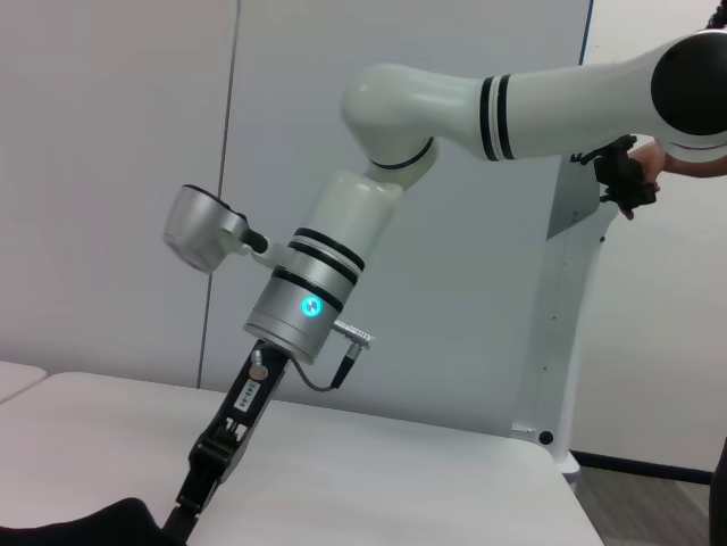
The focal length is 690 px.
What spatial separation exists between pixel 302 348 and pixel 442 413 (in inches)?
16.76

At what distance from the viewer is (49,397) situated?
2.440 ft

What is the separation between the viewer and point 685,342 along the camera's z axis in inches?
102.18

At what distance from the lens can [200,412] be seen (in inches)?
30.00

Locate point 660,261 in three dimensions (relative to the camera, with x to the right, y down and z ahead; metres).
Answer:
(1.107, -0.057, 2.539)

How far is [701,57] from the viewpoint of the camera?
0.385 meters

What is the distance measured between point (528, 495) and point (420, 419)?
0.199m

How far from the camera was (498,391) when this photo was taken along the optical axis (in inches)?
33.15

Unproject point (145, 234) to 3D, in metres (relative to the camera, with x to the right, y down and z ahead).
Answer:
(-0.251, -0.050, 0.831)

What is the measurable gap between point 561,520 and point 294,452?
0.847 feet

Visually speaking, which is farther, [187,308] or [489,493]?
[187,308]

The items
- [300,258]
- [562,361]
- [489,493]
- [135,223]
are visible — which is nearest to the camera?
[300,258]

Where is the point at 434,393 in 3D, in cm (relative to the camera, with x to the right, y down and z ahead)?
(9.6, 14.2, 84.4)

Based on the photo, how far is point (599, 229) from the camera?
1777mm

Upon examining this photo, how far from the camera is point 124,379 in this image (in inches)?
32.96

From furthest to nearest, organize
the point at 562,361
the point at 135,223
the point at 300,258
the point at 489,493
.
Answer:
the point at 562,361 > the point at 135,223 > the point at 489,493 > the point at 300,258

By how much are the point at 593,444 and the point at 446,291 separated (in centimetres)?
212.5

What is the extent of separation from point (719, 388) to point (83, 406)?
8.329ft

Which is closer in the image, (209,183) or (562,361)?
(209,183)

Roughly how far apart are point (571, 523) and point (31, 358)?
0.648m

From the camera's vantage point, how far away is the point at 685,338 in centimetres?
259.1

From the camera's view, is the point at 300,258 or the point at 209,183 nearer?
the point at 300,258

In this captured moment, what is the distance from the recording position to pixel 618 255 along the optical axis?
2540 millimetres
